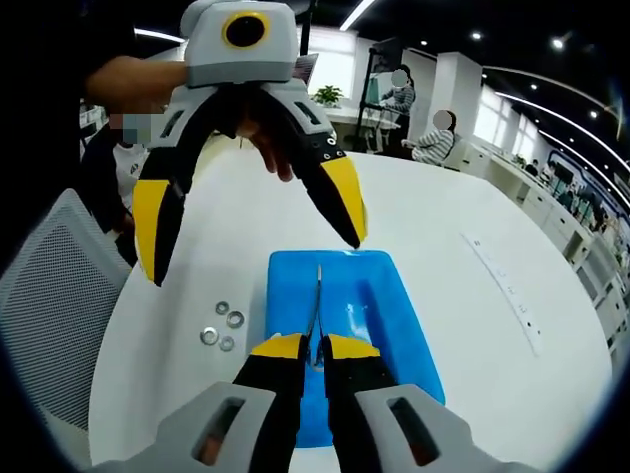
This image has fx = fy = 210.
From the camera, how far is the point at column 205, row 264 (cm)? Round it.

25 centimeters

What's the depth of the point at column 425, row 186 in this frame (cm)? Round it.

53 centimeters

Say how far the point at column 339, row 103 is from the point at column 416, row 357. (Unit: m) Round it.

3.32 meters

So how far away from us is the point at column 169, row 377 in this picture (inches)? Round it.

5 inches

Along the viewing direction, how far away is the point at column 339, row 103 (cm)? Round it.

270 centimeters

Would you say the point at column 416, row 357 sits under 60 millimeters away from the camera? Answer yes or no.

no

